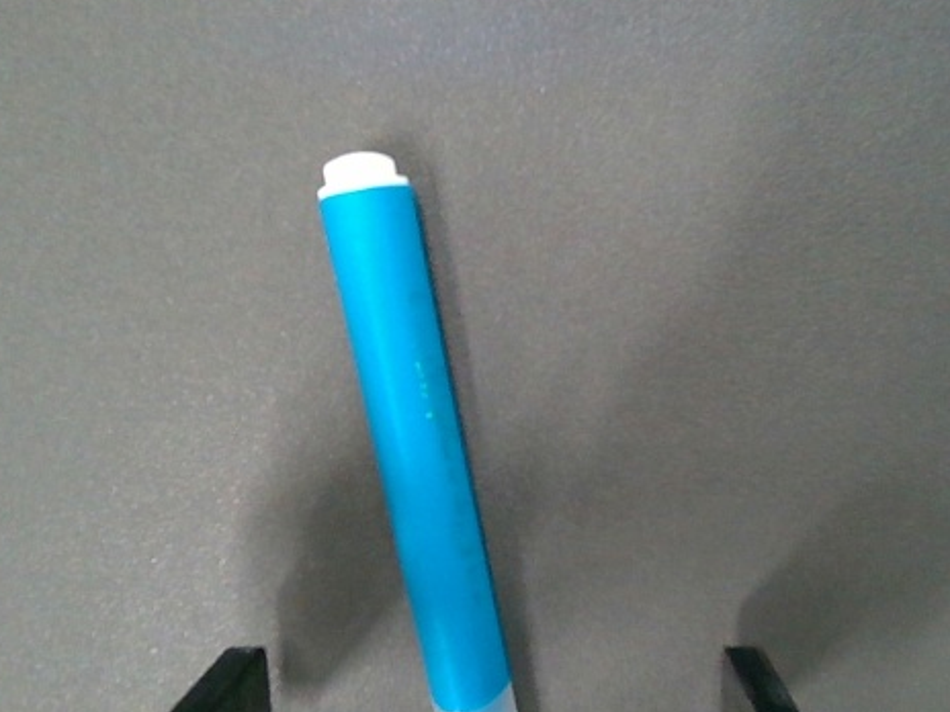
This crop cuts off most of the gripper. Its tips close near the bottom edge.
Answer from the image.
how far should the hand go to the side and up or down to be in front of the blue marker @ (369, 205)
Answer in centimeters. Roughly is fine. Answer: left 2 cm, then up 9 cm
